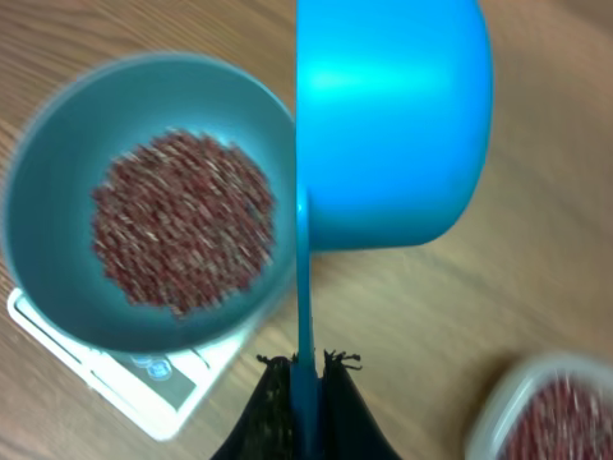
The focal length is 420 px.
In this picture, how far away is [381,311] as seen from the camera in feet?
1.01

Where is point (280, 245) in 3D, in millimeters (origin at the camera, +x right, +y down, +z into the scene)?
(-17, 10, 271)

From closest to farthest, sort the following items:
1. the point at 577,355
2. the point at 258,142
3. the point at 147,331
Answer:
1. the point at 147,331
2. the point at 258,142
3. the point at 577,355

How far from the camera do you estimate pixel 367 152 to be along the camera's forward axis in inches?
3.71

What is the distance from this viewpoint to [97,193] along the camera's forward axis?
10.74 inches

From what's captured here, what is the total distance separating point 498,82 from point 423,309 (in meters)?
0.20

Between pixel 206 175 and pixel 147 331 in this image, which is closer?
pixel 147 331

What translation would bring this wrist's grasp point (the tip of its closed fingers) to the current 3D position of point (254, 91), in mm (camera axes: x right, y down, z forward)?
(-32, -114, 143)

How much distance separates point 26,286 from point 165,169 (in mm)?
106

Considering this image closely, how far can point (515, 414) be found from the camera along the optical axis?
0.23 metres

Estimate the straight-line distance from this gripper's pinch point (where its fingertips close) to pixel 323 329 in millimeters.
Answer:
215

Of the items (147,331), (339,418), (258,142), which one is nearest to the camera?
(339,418)

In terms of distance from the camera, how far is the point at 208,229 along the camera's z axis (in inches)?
10.70

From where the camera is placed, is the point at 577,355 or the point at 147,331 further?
the point at 577,355

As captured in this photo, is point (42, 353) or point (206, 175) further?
point (42, 353)

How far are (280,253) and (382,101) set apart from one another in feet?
0.61

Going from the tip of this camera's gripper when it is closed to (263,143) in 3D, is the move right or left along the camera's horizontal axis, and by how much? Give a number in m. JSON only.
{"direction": "left", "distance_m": 0.031}

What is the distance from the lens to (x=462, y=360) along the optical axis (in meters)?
0.30

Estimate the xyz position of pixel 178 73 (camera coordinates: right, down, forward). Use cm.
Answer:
(-7.7, -9.4, 24.9)

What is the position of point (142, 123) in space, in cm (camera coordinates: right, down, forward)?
(-10.9, -7.1, 27.7)

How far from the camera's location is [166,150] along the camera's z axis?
0.918 ft

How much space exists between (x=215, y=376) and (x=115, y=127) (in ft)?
0.58

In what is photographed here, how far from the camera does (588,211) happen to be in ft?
1.05

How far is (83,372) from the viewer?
11.40 inches

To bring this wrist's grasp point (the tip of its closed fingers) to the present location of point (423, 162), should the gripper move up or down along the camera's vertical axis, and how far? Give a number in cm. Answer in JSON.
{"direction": "up", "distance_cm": 5.0}

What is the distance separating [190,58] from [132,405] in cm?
22.9

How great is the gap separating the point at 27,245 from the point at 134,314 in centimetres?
7.0
